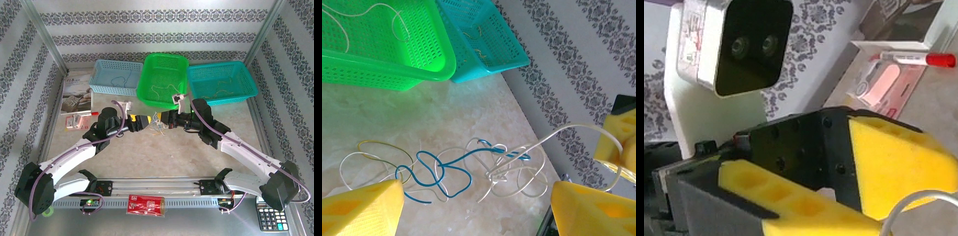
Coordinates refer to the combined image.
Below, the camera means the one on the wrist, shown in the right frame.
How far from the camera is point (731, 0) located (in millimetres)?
165

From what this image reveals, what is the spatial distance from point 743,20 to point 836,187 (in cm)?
10.3

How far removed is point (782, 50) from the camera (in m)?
0.201

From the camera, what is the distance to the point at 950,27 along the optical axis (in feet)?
1.717

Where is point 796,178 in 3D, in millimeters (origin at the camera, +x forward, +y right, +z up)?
(217, -2, -30)

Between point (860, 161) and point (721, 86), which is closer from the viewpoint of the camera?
point (721, 86)

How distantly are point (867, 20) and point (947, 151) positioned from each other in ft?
1.594

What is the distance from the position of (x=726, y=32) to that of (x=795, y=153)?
0.073m

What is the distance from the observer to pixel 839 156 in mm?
227

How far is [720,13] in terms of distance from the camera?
165mm

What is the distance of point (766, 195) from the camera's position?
0.465 ft

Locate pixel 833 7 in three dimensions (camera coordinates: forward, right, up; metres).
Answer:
(0.744, 0.057, 0.189)

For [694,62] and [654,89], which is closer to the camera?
[694,62]

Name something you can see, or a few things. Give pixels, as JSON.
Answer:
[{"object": "white cable", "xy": [954, 204]}]

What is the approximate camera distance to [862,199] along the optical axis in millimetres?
222

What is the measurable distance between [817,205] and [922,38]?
41.7cm

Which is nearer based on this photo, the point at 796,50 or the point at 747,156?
the point at 747,156

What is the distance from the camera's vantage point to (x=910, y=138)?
0.204m
